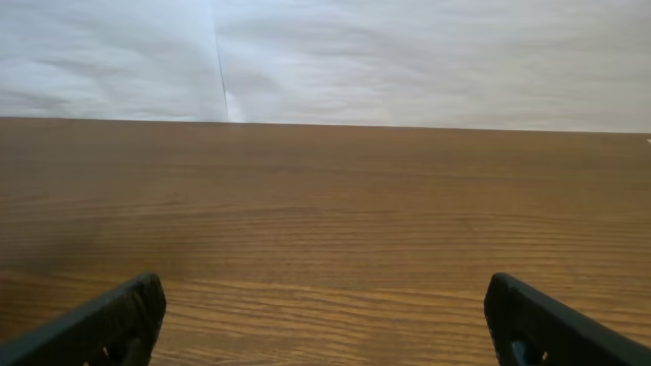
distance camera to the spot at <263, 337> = 26.8 centimeters
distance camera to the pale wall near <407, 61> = 55.0 centimeters
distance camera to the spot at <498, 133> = 59.2 centimeters
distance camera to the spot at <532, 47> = 52.1 centimeters
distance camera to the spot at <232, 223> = 38.9 centimeters
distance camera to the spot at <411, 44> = 53.4 centimeters
